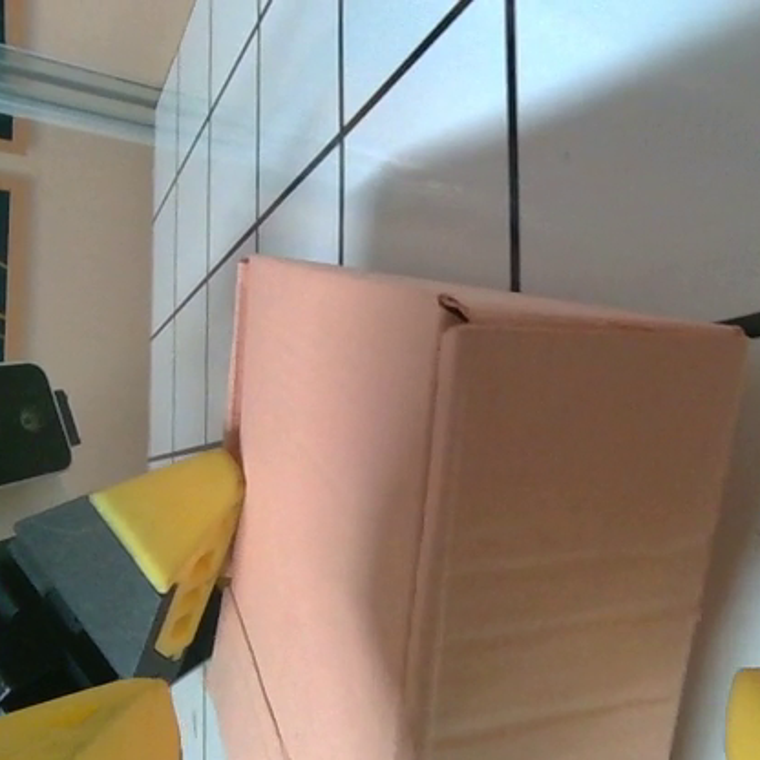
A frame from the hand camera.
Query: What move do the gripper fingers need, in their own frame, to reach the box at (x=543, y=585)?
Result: 1.2 cm right, 1.6 cm up, 0.6 cm forward
